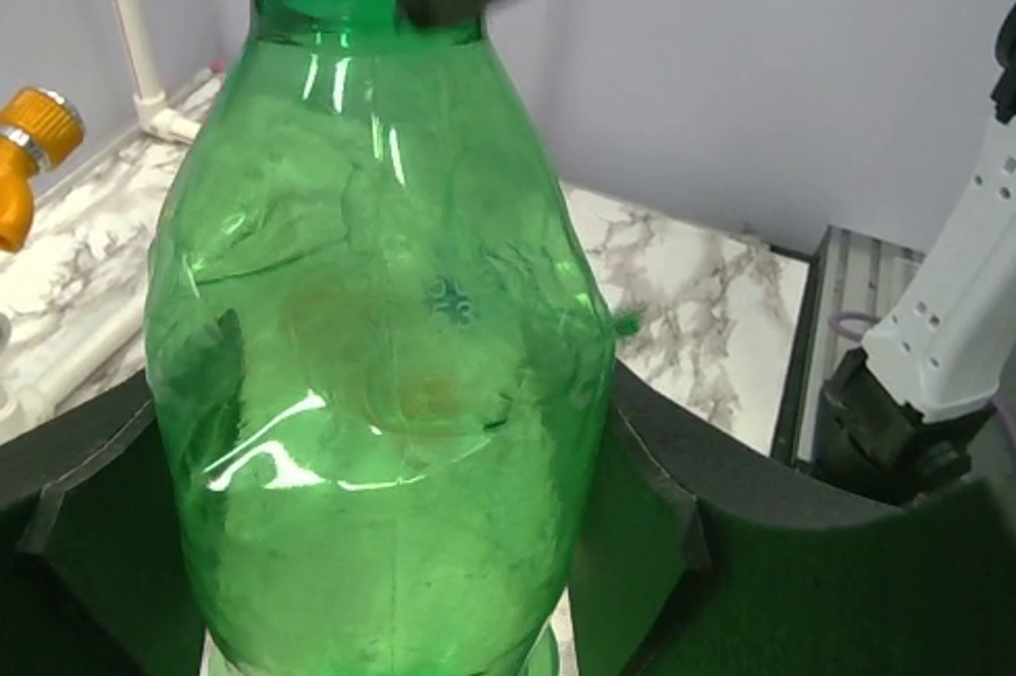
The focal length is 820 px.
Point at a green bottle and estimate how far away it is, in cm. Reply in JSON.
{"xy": [379, 327], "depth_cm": 8.2}
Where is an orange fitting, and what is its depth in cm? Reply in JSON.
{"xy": [38, 130], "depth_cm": 39.8}
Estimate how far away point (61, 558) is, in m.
0.07
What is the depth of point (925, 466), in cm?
50.6
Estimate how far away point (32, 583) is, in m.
0.07
